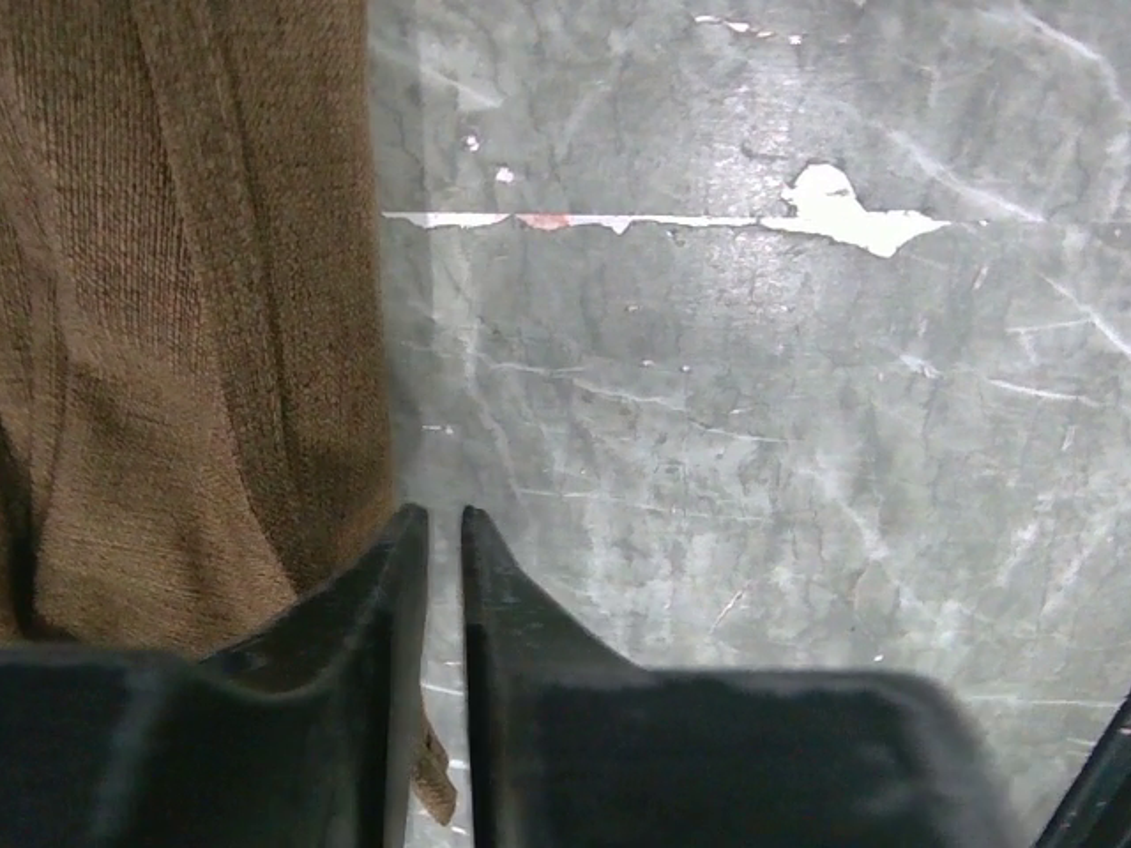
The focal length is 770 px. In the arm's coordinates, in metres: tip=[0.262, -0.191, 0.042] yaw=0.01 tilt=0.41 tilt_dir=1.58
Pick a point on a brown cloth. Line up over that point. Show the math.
Brown cloth: at (136, 131)
Spot straight below the gripper: (450, 435)
Offset right in the picture ≈ -0.048 m
Offset up in the picture ≈ 0.069 m
Picture right, in the arm's axes = (cos(yaw), sin(yaw)) = (cos(0.01), sin(0.01)) = (1.000, 0.010)
Picture up, in the arm's axes = (-sin(yaw), cos(yaw)) = (-0.010, 1.000)
Move = offset right * picture right + offset up * picture up = -0.048 * (1.000, 0.010) + 0.069 * (-0.010, 1.000) = (-0.049, 0.069) m
Goal = tip + move = (0.262, -0.191) + (-0.049, 0.069) = (0.213, -0.122) m
Distance to move = sqrt((-0.049)^2 + 0.069^2) = 0.085 m
Already lined up (within 0.02 m)? 0.085 >= 0.02, so no
